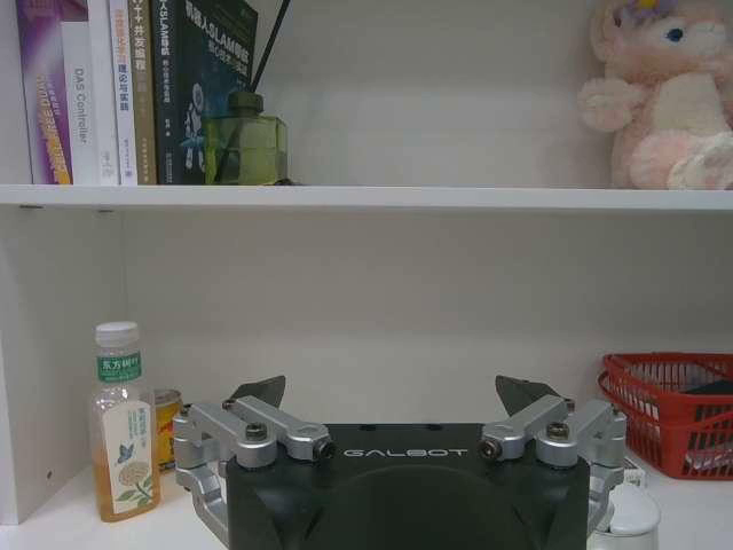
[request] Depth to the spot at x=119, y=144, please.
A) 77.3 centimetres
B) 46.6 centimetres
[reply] B
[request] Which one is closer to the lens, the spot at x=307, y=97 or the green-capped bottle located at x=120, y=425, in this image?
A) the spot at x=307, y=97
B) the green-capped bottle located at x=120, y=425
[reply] B
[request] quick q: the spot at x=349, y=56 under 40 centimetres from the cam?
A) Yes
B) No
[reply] B
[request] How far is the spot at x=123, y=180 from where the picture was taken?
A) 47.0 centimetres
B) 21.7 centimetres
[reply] A
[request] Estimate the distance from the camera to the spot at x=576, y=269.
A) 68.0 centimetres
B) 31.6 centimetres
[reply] A
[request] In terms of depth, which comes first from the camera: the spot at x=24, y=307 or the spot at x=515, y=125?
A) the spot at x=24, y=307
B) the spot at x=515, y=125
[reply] A
